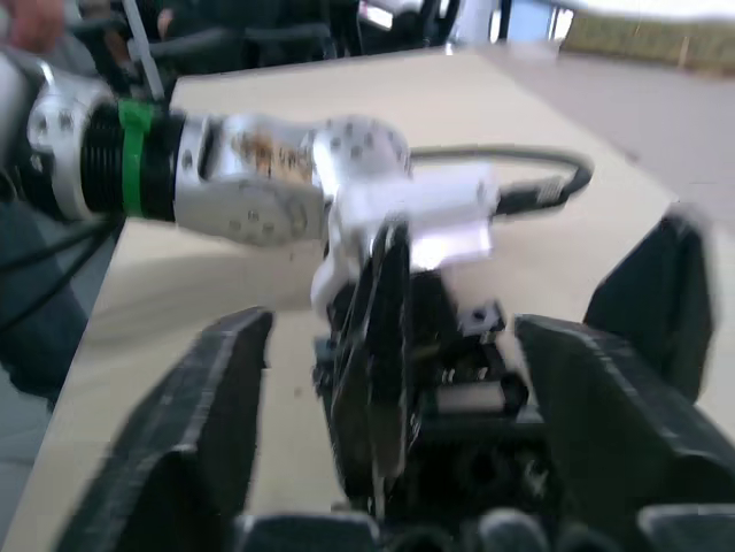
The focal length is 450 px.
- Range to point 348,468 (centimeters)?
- 10.1 centimeters
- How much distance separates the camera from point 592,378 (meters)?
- 0.076 meters
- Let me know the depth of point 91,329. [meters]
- 0.252 meters
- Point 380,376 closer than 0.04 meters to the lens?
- no
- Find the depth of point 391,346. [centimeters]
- 8.6 centimeters
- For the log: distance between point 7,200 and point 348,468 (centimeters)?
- 20.0 centimeters
